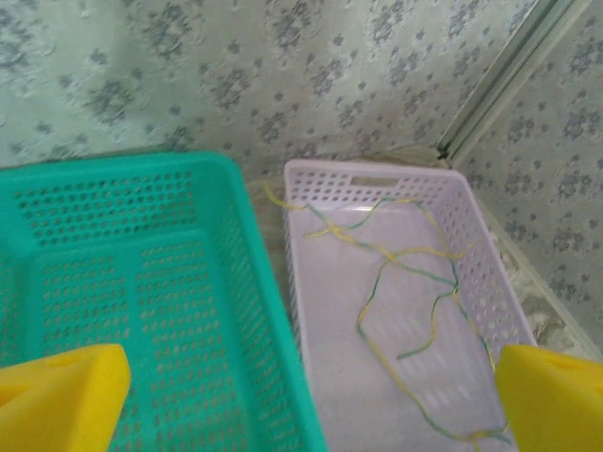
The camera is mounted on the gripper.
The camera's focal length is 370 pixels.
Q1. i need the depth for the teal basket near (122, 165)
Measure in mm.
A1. Depth: 369 millimeters.

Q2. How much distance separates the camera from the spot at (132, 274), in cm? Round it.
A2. It's 42 centimeters away.

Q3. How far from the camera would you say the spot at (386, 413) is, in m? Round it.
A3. Close to 0.40 meters.

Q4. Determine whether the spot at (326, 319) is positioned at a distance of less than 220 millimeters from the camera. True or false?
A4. False

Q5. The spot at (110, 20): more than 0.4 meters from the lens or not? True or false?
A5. False

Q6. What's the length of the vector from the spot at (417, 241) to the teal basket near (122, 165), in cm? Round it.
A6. Best guess: 39 centimeters.

